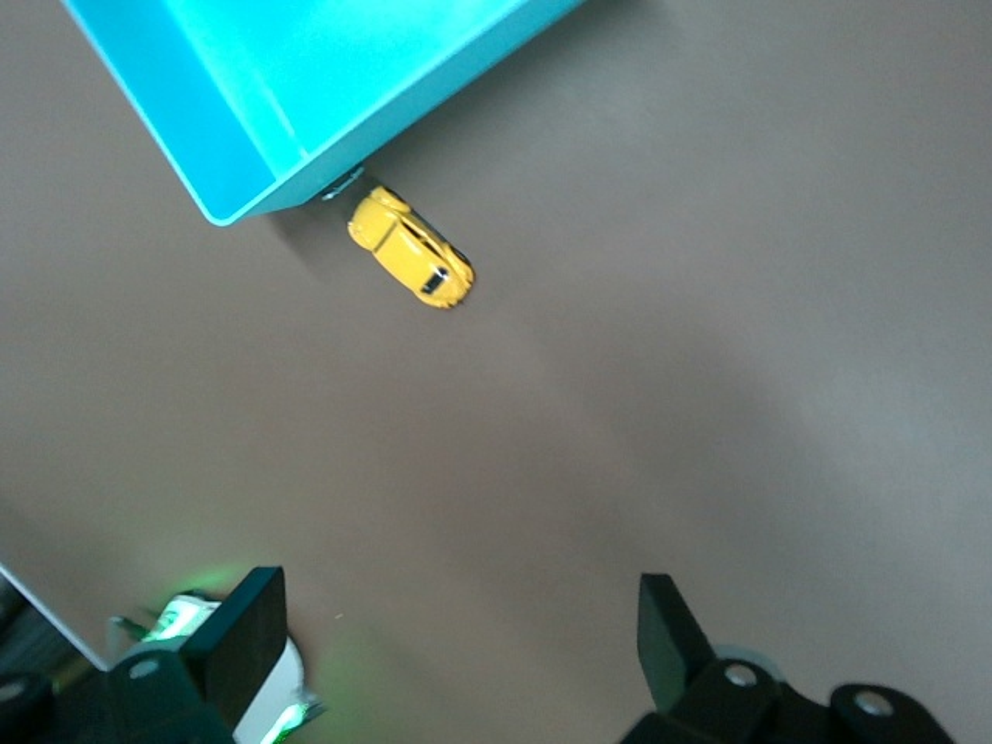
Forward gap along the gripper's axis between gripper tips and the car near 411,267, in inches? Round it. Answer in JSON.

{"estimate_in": 12}

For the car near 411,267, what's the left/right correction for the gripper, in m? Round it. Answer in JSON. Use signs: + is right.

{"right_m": -0.06}

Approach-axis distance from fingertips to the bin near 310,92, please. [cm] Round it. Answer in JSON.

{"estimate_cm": 32}

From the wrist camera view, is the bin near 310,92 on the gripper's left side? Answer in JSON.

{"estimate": true}

